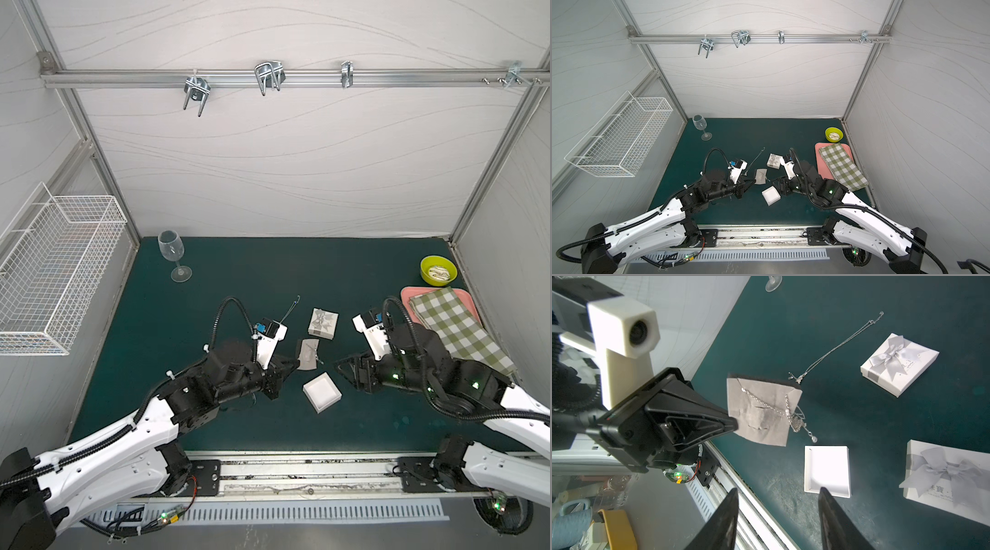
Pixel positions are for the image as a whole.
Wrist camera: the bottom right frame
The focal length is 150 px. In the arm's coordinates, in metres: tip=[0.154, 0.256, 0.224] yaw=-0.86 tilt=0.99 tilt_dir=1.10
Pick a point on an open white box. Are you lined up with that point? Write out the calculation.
Open white box: at (827, 468)
Going straight down, the gripper lands at: (837, 488)
Gap right in the image ≈ -0.011 m
Gap up in the image ≈ 0.032 m
Image right, in the arm's axes = (cos(yaw), sin(yaw)) = (cos(-0.86), sin(-0.86)) = (0.652, -0.758)
Image up, in the arm's axes = (-sin(yaw), cos(yaw)) = (0.758, 0.652)
Move = gap right × image right + gap up × image up = -0.011 × (0.652, -0.758) + 0.032 × (0.758, 0.652) = (0.017, 0.029) m
New position = tip + move = (0.154, 0.256) + (0.017, 0.029) = (0.171, 0.285) m
Distance to move = √(0.017² + 0.029²) = 0.034 m
Lined up (within 0.02 m)? 0.034 ≥ 0.02, so no
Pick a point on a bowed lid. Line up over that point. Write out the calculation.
Bowed lid: at (898, 363)
Going straight down, the gripper lands at: (837, 488)
Gap right in the image ≈ 0.125 m
Gap up in the image ≈ 0.174 m
Image right, in the arm's axes = (cos(yaw), sin(yaw)) = (cos(-0.86), sin(-0.86)) = (0.652, -0.758)
Image up, in the arm's axes = (-sin(yaw), cos(yaw)) = (0.758, 0.652)
Move = gap right × image right + gap up × image up = 0.125 × (0.652, -0.758) + 0.174 × (0.758, 0.652) = (0.213, 0.019) m
New position = tip + move = (0.154, 0.256) + (0.213, 0.019) = (0.367, 0.275) m
Distance to move = √(0.213² + 0.019²) = 0.214 m
Lined up already (within 0.02 m)? 0.214 ≥ 0.02, so no
